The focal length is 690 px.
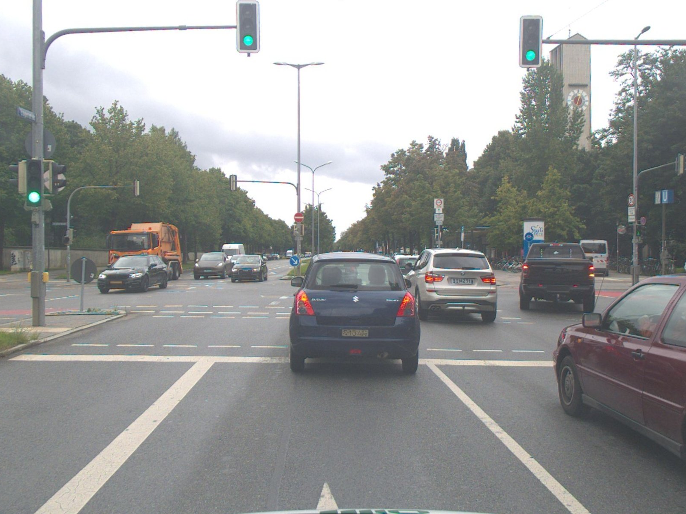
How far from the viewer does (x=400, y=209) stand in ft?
211

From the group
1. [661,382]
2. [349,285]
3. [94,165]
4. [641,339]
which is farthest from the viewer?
[94,165]

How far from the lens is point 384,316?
8.28 m

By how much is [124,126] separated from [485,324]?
44774mm

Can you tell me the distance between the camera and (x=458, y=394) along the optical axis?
7635 mm

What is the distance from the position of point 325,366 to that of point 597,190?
60852mm

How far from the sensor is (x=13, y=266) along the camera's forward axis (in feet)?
169

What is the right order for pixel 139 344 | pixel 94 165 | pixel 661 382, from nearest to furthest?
1. pixel 661 382
2. pixel 139 344
3. pixel 94 165

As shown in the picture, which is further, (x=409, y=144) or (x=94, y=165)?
(x=409, y=144)

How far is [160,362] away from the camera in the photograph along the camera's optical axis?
957cm

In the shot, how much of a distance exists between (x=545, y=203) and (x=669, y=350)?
45766 mm

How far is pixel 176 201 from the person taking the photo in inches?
2415

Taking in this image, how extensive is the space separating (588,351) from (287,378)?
3.56m

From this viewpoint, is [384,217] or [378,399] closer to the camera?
[378,399]

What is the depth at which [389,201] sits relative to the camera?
7155cm

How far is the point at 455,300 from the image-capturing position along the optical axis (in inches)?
601

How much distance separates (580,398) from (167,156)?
57.9 meters

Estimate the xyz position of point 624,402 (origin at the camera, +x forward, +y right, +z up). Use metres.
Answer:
(5.64, 2.28, -1.13)

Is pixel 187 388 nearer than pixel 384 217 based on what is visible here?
Yes

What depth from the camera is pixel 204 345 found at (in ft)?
37.0

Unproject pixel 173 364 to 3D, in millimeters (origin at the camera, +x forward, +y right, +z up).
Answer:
(9278, -2272, -1372)

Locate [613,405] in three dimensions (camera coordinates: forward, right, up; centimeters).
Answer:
(592, 230, -121)

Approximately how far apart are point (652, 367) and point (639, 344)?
0.32 metres
